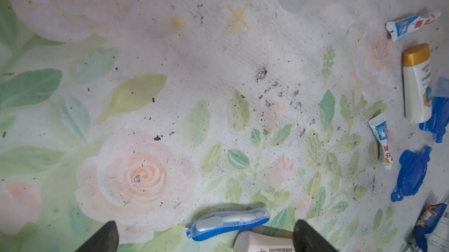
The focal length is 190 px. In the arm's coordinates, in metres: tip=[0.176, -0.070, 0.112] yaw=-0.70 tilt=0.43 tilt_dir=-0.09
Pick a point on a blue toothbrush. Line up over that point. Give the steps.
Blue toothbrush: at (227, 222)
Where the gripper would land: (171, 154)
Gap right in the picture ~ 0.059 m
Gap up in the picture ~ -0.082 m
Picture right, in the arm's axes = (cos(yaw), sin(yaw)) = (cos(-0.70), sin(-0.70)) = (0.765, -0.644)
Picture up, in the arm's axes = (-sin(yaw), cos(yaw)) = (0.644, 0.765)
Move = gap right * picture right + gap up * picture up = 0.059 * (0.765, -0.644) + (-0.082) * (0.644, 0.765) = (-0.008, -0.101) m
Target = tip + move = (0.176, -0.070) + (-0.008, -0.101) = (0.168, -0.171) m
Length of the move = sqrt((-0.008)**2 + (-0.101)**2) = 0.101 m
Lined up before the move (within 0.02 m)? 0.101 >= 0.02, so no
